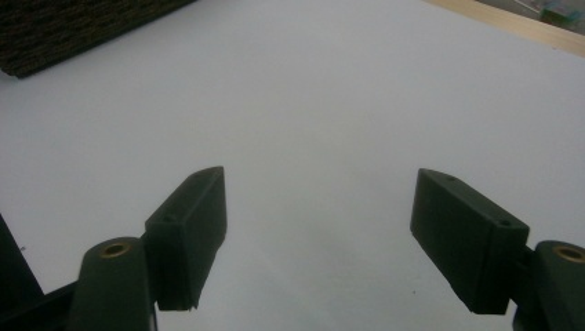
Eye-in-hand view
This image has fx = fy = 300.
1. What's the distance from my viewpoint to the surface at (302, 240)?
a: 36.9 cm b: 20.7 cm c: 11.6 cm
b: 20.7 cm
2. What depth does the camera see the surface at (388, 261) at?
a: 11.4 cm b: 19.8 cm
b: 19.8 cm
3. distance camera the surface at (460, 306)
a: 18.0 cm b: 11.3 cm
a: 18.0 cm
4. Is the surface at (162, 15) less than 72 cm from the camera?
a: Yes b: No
a: Yes
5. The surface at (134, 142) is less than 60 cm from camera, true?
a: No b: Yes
b: Yes
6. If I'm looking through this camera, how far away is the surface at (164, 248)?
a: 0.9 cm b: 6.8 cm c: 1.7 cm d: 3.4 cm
b: 6.8 cm
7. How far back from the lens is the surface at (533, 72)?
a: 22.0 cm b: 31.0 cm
b: 31.0 cm
